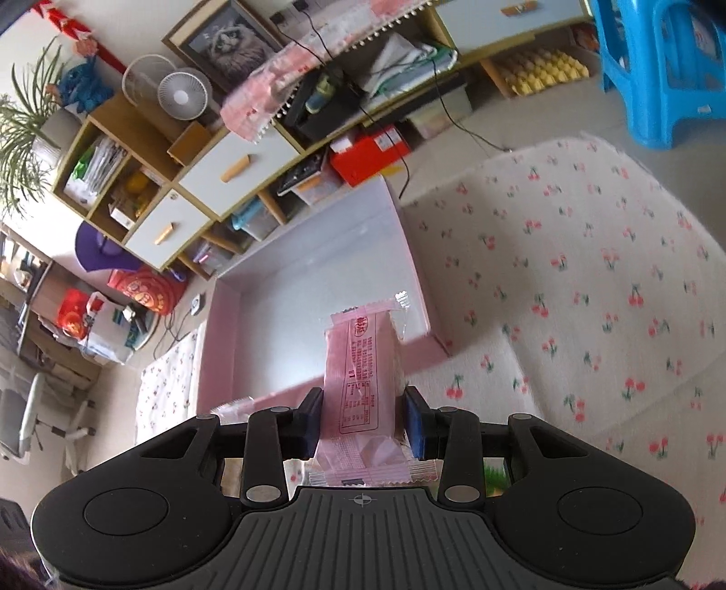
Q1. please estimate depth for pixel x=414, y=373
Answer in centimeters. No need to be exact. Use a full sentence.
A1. Pixel x=414, y=373 is at a depth of 25 centimeters.

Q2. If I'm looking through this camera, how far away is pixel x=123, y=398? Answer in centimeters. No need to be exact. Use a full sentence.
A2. Measured from the camera, pixel x=123, y=398 is 140 centimeters away.

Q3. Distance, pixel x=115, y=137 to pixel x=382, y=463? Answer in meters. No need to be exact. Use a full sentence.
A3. The 3D distance between pixel x=115, y=137 and pixel x=382, y=463 comes to 1.12 meters.

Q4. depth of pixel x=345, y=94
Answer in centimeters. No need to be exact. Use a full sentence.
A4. Pixel x=345, y=94 sits 78 centimeters from the camera.

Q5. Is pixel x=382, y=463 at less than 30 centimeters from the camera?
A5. Yes.

